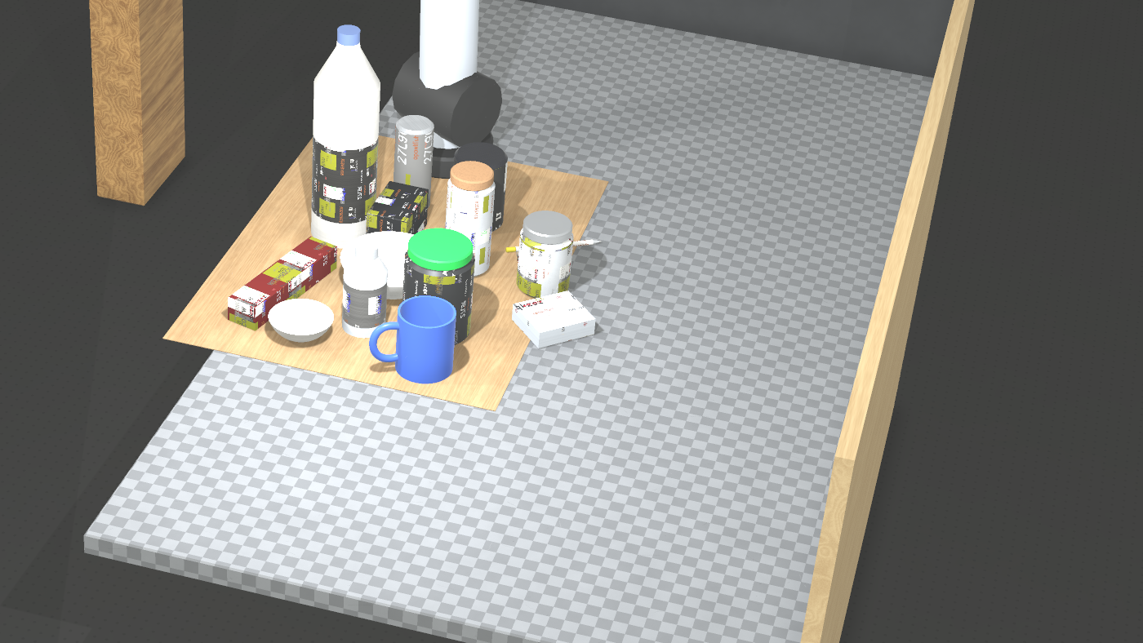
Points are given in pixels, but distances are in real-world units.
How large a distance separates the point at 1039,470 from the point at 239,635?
1.428m

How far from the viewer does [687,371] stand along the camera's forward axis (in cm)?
291.1

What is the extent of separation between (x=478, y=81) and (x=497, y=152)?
14.5cm

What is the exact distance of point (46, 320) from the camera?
4050mm

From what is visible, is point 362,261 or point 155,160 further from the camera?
point 155,160

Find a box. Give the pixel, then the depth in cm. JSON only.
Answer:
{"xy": [553, 319], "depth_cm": 293.8}

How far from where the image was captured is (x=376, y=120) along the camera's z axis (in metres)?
3.010

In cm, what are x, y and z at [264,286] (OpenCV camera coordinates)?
(-39.8, -4.5, 292.8)

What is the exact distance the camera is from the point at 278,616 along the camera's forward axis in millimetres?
3448

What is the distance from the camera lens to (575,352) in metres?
2.928

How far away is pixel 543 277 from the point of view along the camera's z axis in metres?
2.996

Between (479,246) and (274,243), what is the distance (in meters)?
0.289

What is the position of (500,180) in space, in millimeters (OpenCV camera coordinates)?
(-99, -194, 3108)

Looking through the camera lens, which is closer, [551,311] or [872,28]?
[551,311]

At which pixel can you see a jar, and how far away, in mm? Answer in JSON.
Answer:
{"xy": [544, 254], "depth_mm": 2976}

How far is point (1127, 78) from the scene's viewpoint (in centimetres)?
520.5

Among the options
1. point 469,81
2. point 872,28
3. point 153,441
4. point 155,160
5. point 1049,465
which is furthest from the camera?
point 155,160

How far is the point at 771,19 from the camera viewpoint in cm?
367.7

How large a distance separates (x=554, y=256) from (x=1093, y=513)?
1.310m
